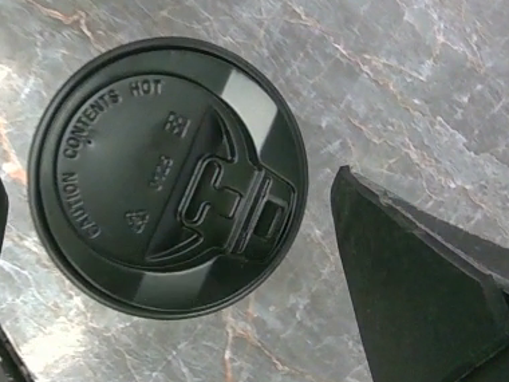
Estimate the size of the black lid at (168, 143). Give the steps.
Physical span ≈ 8.6 cm
Endpoints: (168, 38), (168, 318)
Span in the image = 318 − 38 = 280 px
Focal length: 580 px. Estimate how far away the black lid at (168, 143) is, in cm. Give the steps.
Depth = focal length × physical span / span in the image = 580 × 8.6 / 280 = 17.8 cm
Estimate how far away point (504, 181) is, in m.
0.309
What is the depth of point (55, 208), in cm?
17.4
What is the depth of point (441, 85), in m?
0.309
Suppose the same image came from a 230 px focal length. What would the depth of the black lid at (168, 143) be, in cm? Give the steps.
Depth = focal length × physical span / span in the image = 230 × 8.6 / 280 = 7.1 cm
